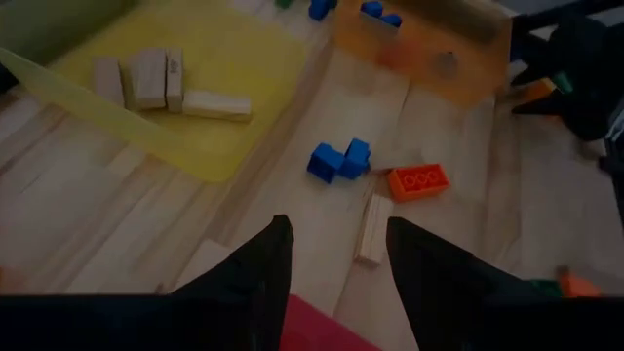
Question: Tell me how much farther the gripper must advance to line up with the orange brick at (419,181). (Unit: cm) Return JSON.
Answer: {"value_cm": 23.2}

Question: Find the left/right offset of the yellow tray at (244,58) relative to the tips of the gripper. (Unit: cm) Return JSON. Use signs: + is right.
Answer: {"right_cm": -10.1}

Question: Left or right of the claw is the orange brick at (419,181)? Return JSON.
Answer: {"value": "right"}

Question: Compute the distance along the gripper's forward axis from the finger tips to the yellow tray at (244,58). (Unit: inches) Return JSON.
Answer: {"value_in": 13.2}

